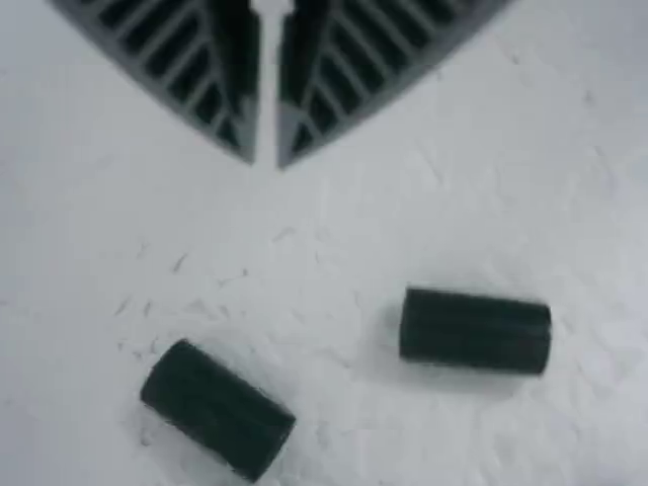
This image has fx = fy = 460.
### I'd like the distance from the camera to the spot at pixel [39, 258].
Close to 23.1 centimetres.

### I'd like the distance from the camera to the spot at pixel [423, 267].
Close to 24.0 centimetres.

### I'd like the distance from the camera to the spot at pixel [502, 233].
Close to 23.9 centimetres.

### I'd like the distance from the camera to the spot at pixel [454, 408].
Close to 24.5 centimetres.

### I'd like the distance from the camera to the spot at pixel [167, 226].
Close to 23.1 centimetres.

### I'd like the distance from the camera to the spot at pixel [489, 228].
Close to 23.9 centimetres.

